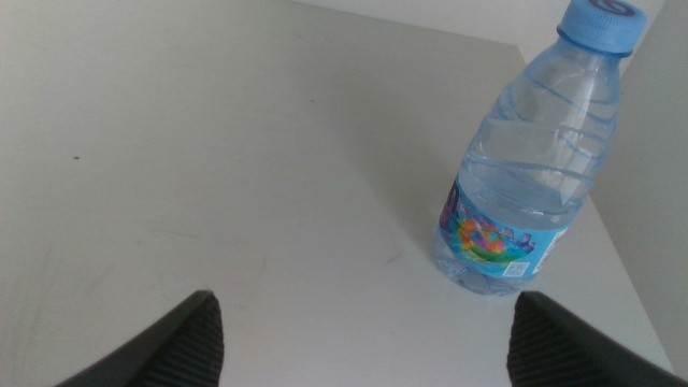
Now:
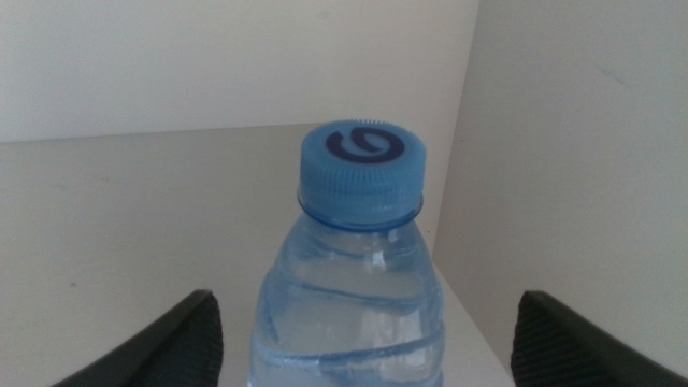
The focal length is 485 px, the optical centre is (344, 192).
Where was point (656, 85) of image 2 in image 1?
out of view
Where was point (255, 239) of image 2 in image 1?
[438, 110]
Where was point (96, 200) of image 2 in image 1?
[325, 53]
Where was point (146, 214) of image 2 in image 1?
[360, 72]
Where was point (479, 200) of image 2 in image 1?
[626, 148]
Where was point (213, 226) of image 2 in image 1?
[408, 93]
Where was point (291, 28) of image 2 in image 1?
out of view
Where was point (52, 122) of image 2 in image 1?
out of view
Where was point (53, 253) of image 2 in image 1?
[299, 78]
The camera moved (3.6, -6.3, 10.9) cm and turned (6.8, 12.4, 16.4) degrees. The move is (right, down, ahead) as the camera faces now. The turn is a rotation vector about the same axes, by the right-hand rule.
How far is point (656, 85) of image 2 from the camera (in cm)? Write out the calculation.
Match in image 1: out of view, so can't triangulate
Depth by eye: about 30.5 cm
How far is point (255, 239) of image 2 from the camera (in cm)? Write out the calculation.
Match in image 1: (438, 110)
Lens distortion: small
With the camera's turn undone = (438, 110) rotated by (-6.8, -12.4, -16.4) degrees = (315, 161)
Shift in y = 161 - 239 = -78 px
Pixels from centre = 161 - 192 = -31 px
Depth = (focal length * move down - pixels from centre * move ahead) / shift = (485 * (-6.3) - (-31) * 10.9) / (-78) = (-3055.5 - (-337.9)) / (-78) = -2717.6 / (-78) = 34.8 cm
